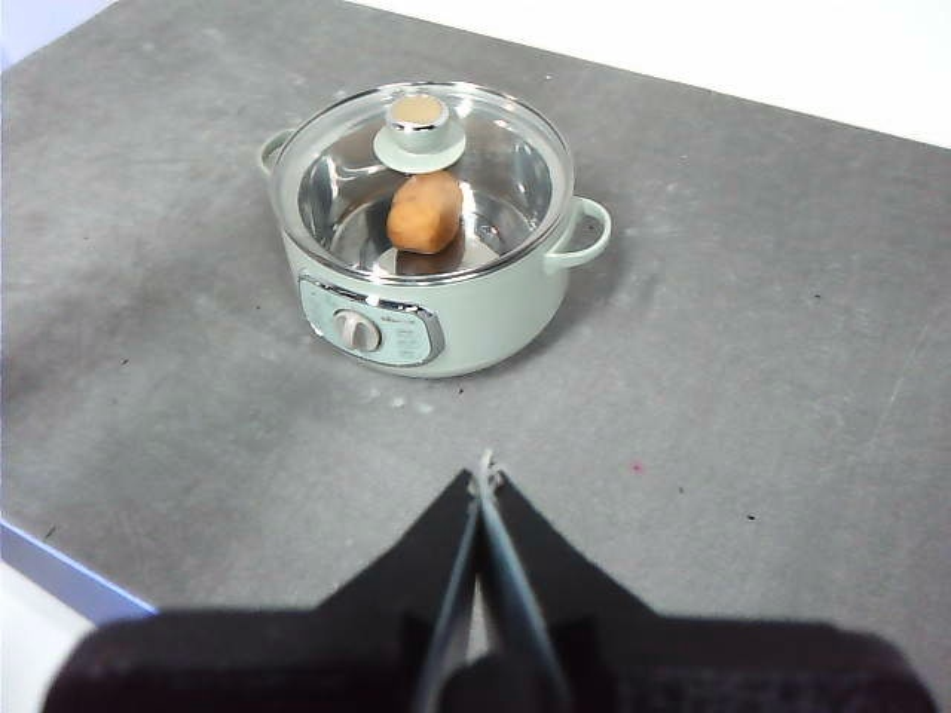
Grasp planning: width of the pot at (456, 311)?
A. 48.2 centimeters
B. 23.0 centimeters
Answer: B. 23.0 centimeters
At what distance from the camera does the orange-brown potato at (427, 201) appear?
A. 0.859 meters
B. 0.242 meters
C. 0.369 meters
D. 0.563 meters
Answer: D. 0.563 meters
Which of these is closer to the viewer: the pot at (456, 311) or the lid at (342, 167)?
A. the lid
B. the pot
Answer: B. the pot
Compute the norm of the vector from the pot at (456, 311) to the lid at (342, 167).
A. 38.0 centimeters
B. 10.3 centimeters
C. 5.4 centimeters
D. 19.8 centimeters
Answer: D. 19.8 centimeters
